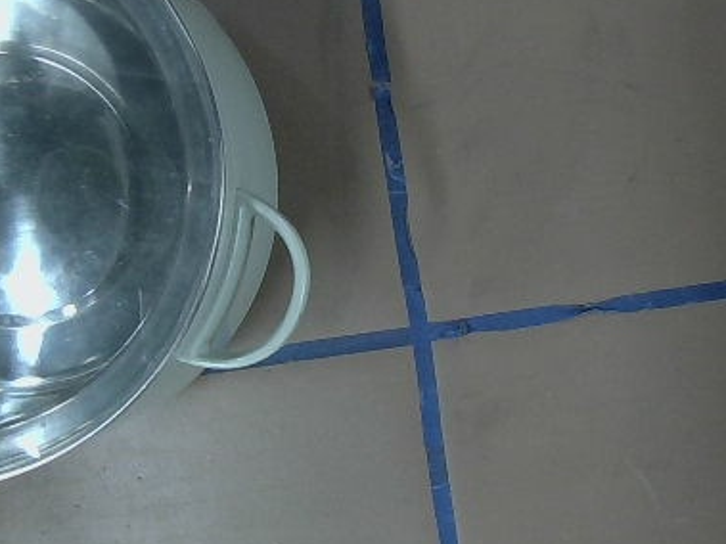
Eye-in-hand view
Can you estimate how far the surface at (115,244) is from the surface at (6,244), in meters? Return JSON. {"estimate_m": 0.049}
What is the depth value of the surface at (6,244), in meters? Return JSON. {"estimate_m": 0.429}
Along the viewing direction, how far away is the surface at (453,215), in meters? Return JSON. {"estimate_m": 0.471}
